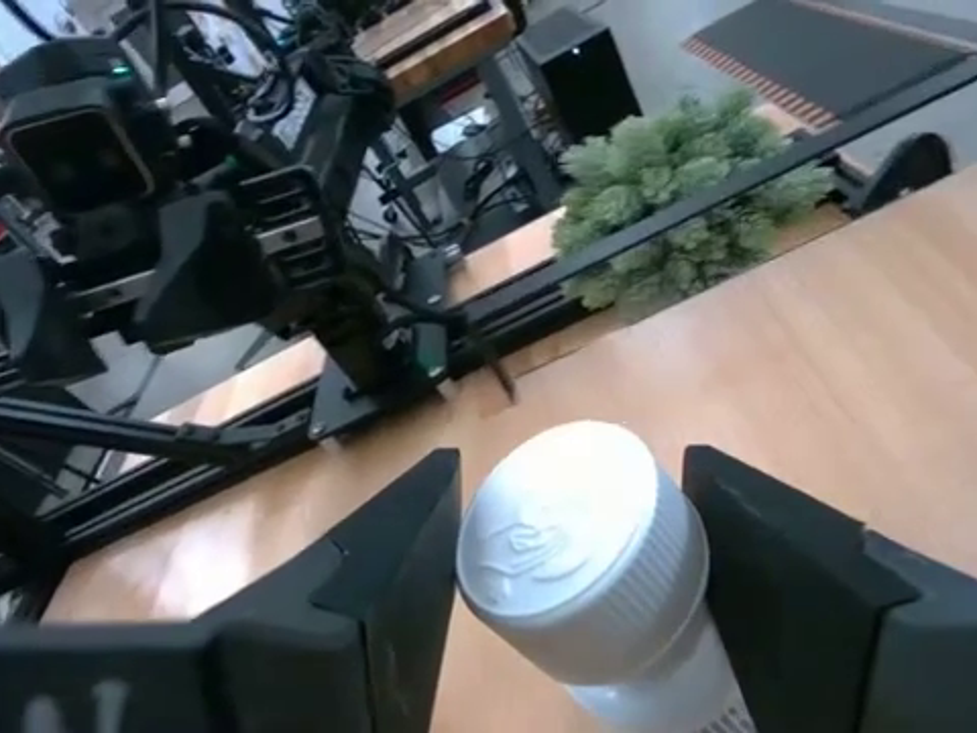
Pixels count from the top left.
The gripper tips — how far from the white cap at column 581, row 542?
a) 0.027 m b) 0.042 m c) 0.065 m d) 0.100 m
a
